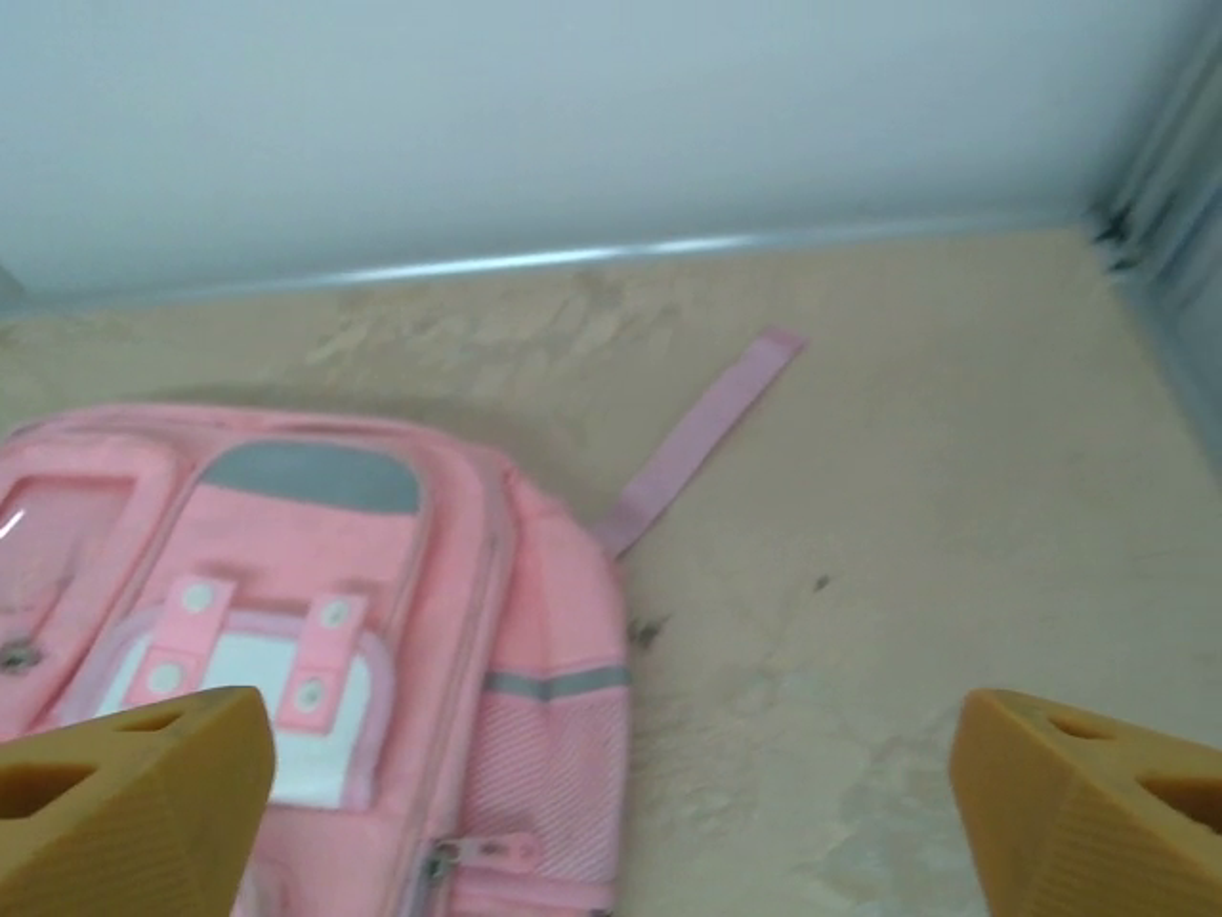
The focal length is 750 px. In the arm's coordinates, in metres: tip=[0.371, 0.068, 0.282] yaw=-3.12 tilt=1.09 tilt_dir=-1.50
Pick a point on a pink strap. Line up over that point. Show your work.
Pink strap: at (697, 436)
Spot straight below the gripper: (674, 910)
Error right in the image ≈ 0.024 m
Error up in the image ≈ 0.241 m
Image right, in the arm's axes = (cos(yaw), sin(yaw)) = (cos(-3.12), sin(-3.12)) = (-1.000, -0.022)
Image up, in the arm's axes = (-sin(yaw), cos(yaw)) = (0.022, -1.000)
Move = error right * image right + error up * image up = 0.024 * (-1.000, -0.022) + 0.241 * (0.022, -1.000) = (-0.019, -0.242) m
Goal = tip + move = (0.371, 0.068) + (-0.019, -0.242) = (0.352, -0.174) m
Distance to move = sqrt((-0.019)^2 + (-0.242)^2) = 0.243 m
Lined up already (within 0.02 m)? 0.243 >= 0.02, so no
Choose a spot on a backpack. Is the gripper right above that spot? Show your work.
Backpack: at (325, 631)
Spot straight below the gripper: (674, 910)
Error right in the image ≈ -0.134 m
Error up in the image ≈ 0.091 m
Image right, in the arm's axes = (cos(yaw), sin(yaw)) = (cos(-3.12), sin(-3.12)) = (-1.000, -0.022)
Image up, in the arm's axes = (-sin(yaw), cos(yaw)) = (0.022, -1.000)
Move = error right * image right + error up * image up = -0.134 * (-1.000, -0.022) + 0.091 * (0.022, -1.000) = (0.136, -0.088) m
Goal = tip + move = (0.371, 0.068) + (0.136, -0.088) = (0.507, -0.020) m
Distance to move = sqrt(0.136^2 + (-0.088)^2) = 0.162 m
Lined up (within 0.02 m)? 0.162 >= 0.02, so no
